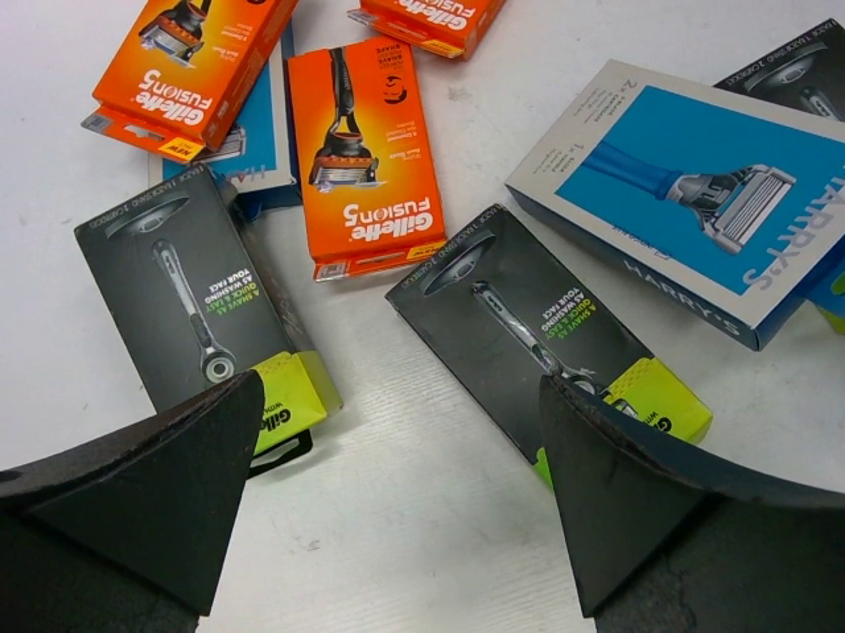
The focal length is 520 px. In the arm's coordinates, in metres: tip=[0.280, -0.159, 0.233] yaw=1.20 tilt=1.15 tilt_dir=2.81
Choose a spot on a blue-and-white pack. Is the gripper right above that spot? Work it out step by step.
Blue-and-white pack: at (708, 187)
Where the gripper would land: (447, 427)
Error right in the image ~ 0.151 m
Error up in the image ~ 0.125 m
Image right, in the arm's axes = (cos(yaw), sin(yaw)) = (cos(1.20), sin(1.20)) = (0.362, 0.932)
Image up, in the arm's axes = (-sin(yaw), cos(yaw)) = (-0.932, 0.362)
Move = error right * image right + error up * image up = 0.151 * (0.362, 0.932) + 0.125 * (-0.932, 0.362) = (-0.062, 0.186) m
Goal = tip + move = (0.280, -0.159) + (-0.062, 0.186) = (0.218, 0.027) m
Length of the move = sqrt((-0.062)**2 + 0.186**2) = 0.196 m
Lined up (within 0.02 m)? 0.196 >= 0.02, so no
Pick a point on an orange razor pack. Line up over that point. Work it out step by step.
Orange razor pack: at (446, 27)
Where the gripper would land: (447, 427)
Error right in the image ~ 0.004 m
Error up in the image ~ 0.300 m
Image right, in the arm's axes = (cos(yaw), sin(yaw)) = (cos(1.20), sin(1.20)) = (0.362, 0.932)
Image up, in the arm's axes = (-sin(yaw), cos(yaw)) = (-0.932, 0.362)
Move = error right * image right + error up * image up = 0.004 * (0.362, 0.932) + 0.300 * (-0.932, 0.362) = (-0.278, 0.112) m
Goal = tip + move = (0.280, -0.159) + (-0.278, 0.112) = (0.002, -0.047) m
Length of the move = sqrt((-0.278)**2 + 0.112**2) = 0.300 m
Lined up to begin with (within 0.02 m)? 0.300 >= 0.02, so no
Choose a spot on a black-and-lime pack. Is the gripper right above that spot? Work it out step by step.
Black-and-lime pack: at (494, 303)
Where the gripper would land: (447, 427)
Error right in the image ~ 0.032 m
Error up in the image ~ 0.072 m
Image right, in the arm's axes = (cos(yaw), sin(yaw)) = (cos(1.20), sin(1.20)) = (0.362, 0.932)
Image up, in the arm's axes = (-sin(yaw), cos(yaw)) = (-0.932, 0.362)
Move = error right * image right + error up * image up = 0.032 * (0.362, 0.932) + 0.072 * (-0.932, 0.362) = (-0.056, 0.056) m
Goal = tip + move = (0.280, -0.159) + (-0.056, 0.056) = (0.224, -0.103) m
Length of the move = sqrt((-0.056)**2 + 0.056**2) = 0.079 m
Lined up (within 0.02 m)? 0.079 >= 0.02, so no
